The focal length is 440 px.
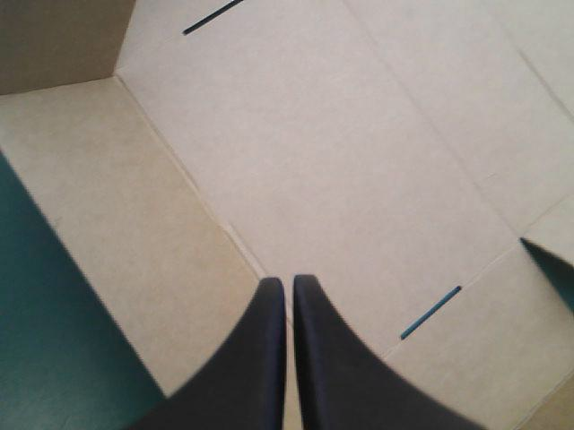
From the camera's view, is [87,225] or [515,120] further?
[515,120]

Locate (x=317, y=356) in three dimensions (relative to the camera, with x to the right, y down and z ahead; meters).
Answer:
(0.006, 0.029, 0.078)

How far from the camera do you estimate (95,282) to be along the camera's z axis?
0.788 feet

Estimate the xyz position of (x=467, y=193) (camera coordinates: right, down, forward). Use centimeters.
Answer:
(14.7, 0.1, 35.7)

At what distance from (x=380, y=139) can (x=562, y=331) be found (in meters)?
0.205

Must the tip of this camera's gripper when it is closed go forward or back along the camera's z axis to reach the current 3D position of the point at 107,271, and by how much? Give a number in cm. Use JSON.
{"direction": "forward", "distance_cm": 12.8}

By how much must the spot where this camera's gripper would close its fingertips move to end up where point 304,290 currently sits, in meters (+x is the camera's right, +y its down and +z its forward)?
(0.003, -0.008, -0.015)

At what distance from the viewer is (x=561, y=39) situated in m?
0.393

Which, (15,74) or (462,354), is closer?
(15,74)

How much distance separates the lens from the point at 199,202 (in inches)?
12.89

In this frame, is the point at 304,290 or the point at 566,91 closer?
the point at 304,290

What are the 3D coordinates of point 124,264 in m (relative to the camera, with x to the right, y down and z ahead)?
(-0.092, 0.042, 0.258)

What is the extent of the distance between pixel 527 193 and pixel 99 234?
32.3cm

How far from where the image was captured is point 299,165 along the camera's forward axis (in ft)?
1.121

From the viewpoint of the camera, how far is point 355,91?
358mm

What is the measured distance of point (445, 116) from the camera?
36.5cm

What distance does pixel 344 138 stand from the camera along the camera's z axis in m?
0.350

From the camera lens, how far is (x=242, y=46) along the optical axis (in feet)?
1.156

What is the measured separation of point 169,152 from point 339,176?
130mm

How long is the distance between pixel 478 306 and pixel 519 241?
0.209ft

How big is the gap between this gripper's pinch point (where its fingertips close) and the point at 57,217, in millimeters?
179

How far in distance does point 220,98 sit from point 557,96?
0.938 ft

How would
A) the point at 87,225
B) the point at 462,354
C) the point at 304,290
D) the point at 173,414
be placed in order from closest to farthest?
the point at 173,414 → the point at 304,290 → the point at 87,225 → the point at 462,354

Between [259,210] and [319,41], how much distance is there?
14.7 centimetres

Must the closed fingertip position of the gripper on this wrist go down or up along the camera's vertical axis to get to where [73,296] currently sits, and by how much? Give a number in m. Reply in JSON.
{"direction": "down", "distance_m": 0.040}

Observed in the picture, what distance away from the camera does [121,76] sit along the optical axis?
0.336m

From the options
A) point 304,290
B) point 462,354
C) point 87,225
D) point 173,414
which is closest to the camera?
point 173,414
